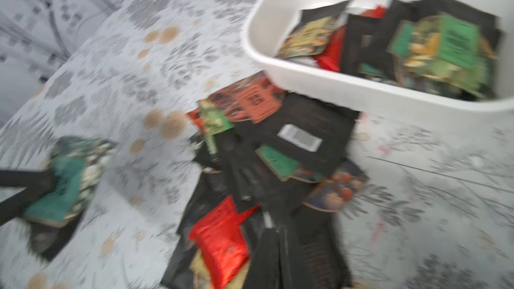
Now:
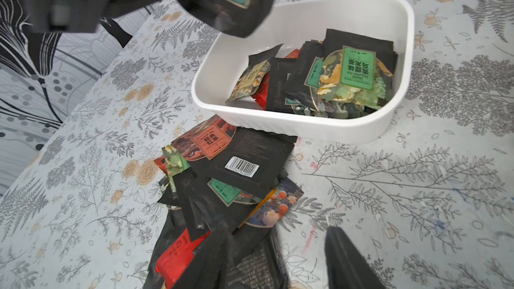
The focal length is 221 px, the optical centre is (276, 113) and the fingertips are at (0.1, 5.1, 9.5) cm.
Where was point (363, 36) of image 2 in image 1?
[464, 5]
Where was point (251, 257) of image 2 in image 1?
[309, 242]
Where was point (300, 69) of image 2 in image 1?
[385, 31]
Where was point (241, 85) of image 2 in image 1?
[294, 43]
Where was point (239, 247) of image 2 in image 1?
[296, 230]
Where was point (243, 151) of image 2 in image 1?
[299, 120]
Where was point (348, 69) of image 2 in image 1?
[447, 41]
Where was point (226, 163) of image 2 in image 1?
[278, 130]
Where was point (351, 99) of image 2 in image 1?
[448, 78]
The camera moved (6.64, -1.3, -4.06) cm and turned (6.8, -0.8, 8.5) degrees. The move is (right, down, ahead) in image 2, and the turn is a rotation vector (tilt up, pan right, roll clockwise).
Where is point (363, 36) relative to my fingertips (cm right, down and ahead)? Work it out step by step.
Match in image 1: (464, 5)
Lens distortion: small
Corrected for the turn = (464, 5) rotated by (-6.8, 0.8, -8.5) degrees = (443, 10)
Parallax in x = 443 - 363 = 80 px
Pixels from centre = 443 - 276 = 167 px
Depth = (focal length * move right - pixels from centre * move ahead) / parallax = (221 * 6.64 - 167 * (-4.06)) / 80 = (1467.44 - (-678.02)) / 80 = 2145.46 / 80 = 26.8 cm
Right of the camera: about 10.5 cm
Down from the camera: about -8.7 cm
Offset = (right, down, depth) - fingertips = (10.5, -8.7, 26.8) - (0.1, 5.1, 9.5) = (10.4, -13.8, 17.3) cm
Between the fingers? no
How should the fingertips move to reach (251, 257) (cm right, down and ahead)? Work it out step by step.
Match in image 1: (309, 242)
Lens distortion: small
Corrected for the turn = (309, 242) rotated by (-6.8, 0.8, -8.5) degrees = (337, 273)
Parallax in x = 337 - 251 = 86 px
Pixels from centre = 337 - 276 = 61 px
Depth = (focal length * move right - pixels from centre * move ahead) / parallax = (221 * 6.64 - 61 * (-4.06)) / 86 = (1467.44 - (-247.66)) / 86 = 1715.1 / 86 = 19.9 cm
Right of the camera: about -2.3 cm
Down from the camera: about 12.0 cm
Offset = (right, down, depth) - fingertips = (-2.3, 12.0, 19.9) - (0.1, 5.1, 9.5) = (-2.4, 6.9, 10.4) cm
Between the fingers? no
